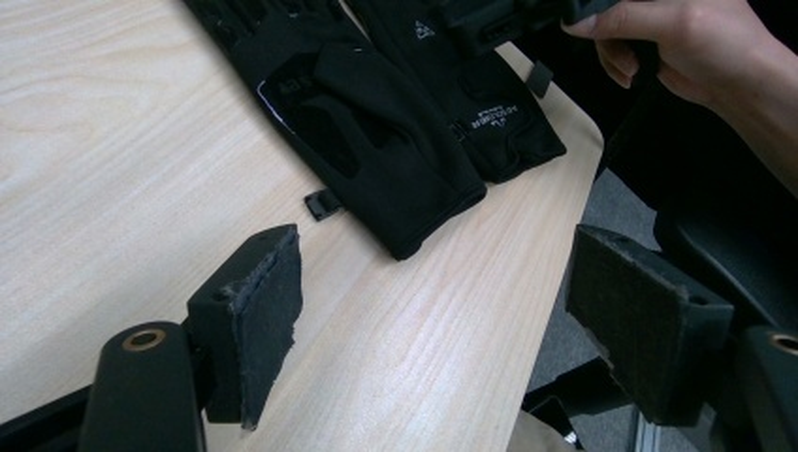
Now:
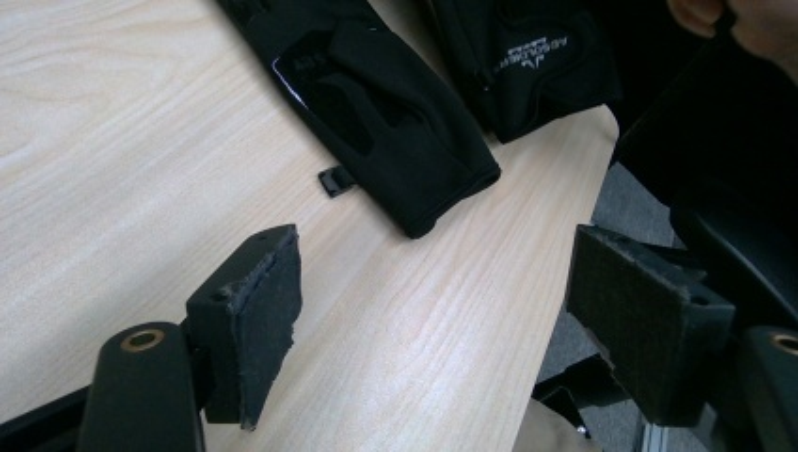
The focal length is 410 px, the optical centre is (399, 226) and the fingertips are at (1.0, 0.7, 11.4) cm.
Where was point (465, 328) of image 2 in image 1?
[452, 349]
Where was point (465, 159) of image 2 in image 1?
[451, 178]
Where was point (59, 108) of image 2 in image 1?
[41, 138]
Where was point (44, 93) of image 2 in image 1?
[25, 124]
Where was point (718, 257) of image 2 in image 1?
[699, 267]
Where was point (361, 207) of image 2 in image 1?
[347, 230]
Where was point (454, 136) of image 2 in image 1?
[439, 155]
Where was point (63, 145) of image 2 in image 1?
[45, 176]
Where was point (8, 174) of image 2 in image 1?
out of view
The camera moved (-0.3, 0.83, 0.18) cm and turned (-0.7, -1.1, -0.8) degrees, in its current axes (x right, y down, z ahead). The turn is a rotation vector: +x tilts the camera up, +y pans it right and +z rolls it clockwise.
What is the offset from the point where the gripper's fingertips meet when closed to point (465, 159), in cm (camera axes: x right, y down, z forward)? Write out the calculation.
Same point in image 1: (451, 178)
Lens distortion: small
Corrected for the turn = (451, 178) rotated by (0.7, 1.1, 0.8) degrees = (460, 174)
Disparity in y = 174 - 159 = 15 px
Pixels from centre = 174 - 226 = -52 px
Depth = (focal length * move down - pixels from centre * move ahead) / disparity = (410 * 0.83 - (-52) * 0.18) / 15 = (340.3 - (-9.36)) / 15 = 349.66 / 15 = 23.3 cm
Right of the camera = (x - centre x) * depth / focal length = (465 - 399) * 23.3 / 410 = 3.8 cm
Down from the camera = (y - centre y) * depth / focal length = (159 - 226) * 23.3 / 410 = -3.8 cm
From the fingertips = (right, down, depth) - fingertips = (3.8, -3.8, 23.3) - (1.0, 0.7, 11.4) = (2.8, -4.5, 11.9) cm
Is that point where the fingertips would close? no
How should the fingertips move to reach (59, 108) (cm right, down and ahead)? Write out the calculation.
Same point in image 1: (41, 138)
Lens distortion: small, but there's too little parallax to triangulate reliably
Estimated depth ≈ 15.7 cm
Right of the camera ≈ -13.2 cm
Down from the camera ≈ -4.6 cm
From the fingertips = (right, down, depth) - fingertips = (-13.2, -4.6, 15.7) - (1.0, 0.7, 11.4) = (-14.2, -5.3, 4.3) cm
Is that point where the fingertips would close? no
